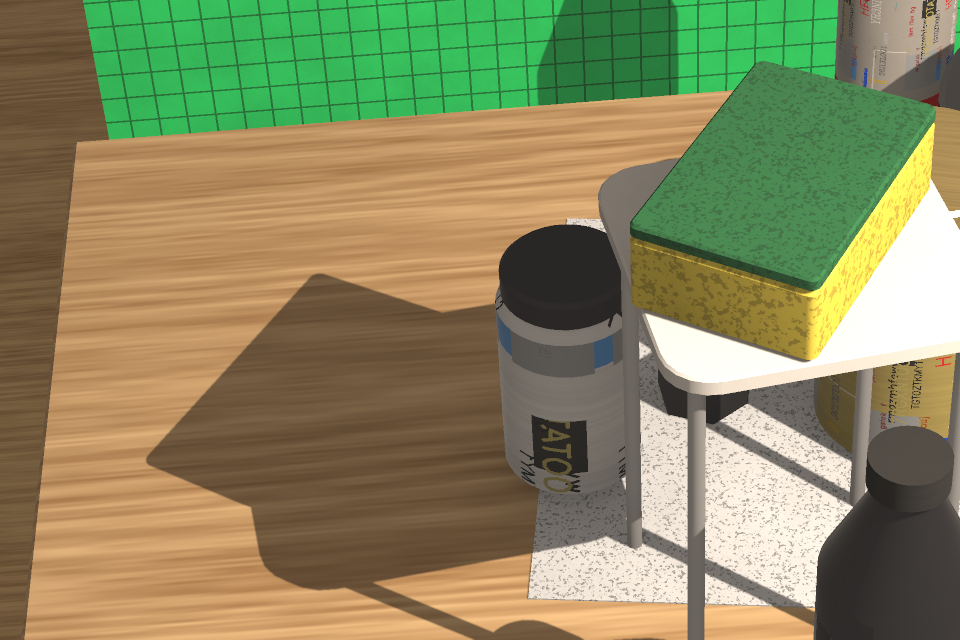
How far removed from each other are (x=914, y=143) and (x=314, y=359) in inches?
15.13

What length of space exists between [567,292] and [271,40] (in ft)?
1.734

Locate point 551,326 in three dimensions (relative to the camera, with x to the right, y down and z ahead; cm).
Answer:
(3.0, 0.3, 106.2)

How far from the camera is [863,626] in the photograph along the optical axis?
0.891 meters

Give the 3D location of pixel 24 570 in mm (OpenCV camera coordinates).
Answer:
(-432, 237, 2374)

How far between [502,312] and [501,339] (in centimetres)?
1.4

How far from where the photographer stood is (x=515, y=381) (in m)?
1.093

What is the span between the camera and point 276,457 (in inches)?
45.74

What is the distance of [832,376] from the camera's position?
3.670ft

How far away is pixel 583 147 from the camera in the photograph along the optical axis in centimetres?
132.8

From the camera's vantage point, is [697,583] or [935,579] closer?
[935,579]

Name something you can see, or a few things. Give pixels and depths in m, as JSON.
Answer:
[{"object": "sponge", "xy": [782, 208], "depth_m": 0.897}]

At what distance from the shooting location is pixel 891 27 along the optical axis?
1245 millimetres

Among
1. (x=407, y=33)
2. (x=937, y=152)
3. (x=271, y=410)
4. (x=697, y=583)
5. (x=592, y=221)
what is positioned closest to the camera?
(x=697, y=583)

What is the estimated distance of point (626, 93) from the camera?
5.179 ft

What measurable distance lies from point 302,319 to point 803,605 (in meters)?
0.304

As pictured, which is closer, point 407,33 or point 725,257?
point 725,257

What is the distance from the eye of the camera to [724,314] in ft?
2.947
